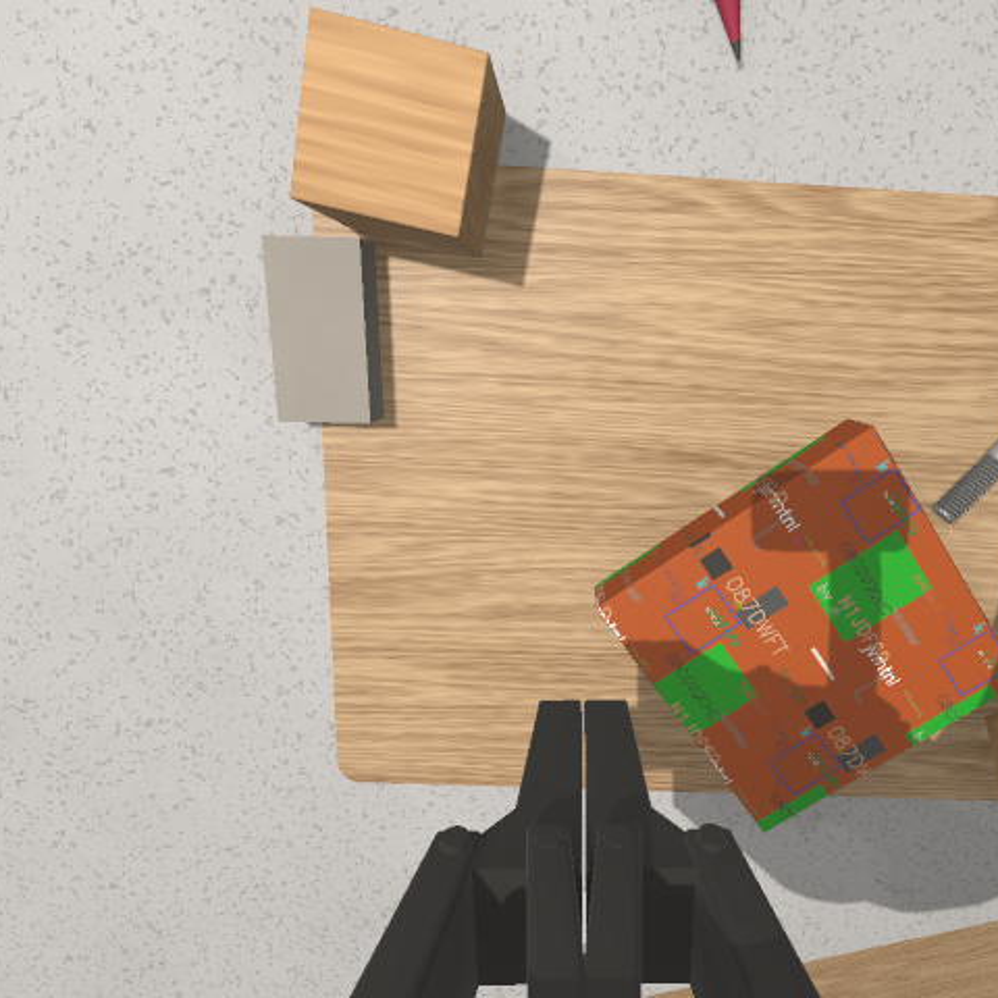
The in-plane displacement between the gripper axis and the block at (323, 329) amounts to 8.3 centimetres left and 9.5 centimetres up.
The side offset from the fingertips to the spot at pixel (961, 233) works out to 12.9 centimetres right.
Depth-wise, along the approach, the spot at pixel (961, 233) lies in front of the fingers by 9.9 centimetres.
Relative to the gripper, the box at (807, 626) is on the right.
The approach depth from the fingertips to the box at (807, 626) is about 7.7 centimetres.
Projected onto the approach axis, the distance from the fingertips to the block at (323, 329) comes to 8.1 centimetres.
